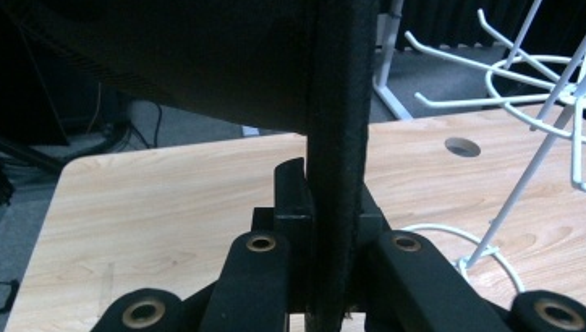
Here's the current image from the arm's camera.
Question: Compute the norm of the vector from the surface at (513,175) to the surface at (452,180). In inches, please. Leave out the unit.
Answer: 3.5

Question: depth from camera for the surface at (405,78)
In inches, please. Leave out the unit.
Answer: 84.4

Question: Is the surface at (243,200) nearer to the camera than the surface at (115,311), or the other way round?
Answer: surface at (115,311)

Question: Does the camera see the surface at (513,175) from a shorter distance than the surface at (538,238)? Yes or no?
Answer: no

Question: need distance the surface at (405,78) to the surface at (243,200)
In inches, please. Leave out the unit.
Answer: 77.0

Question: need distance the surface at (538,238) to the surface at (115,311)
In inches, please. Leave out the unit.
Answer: 17.9

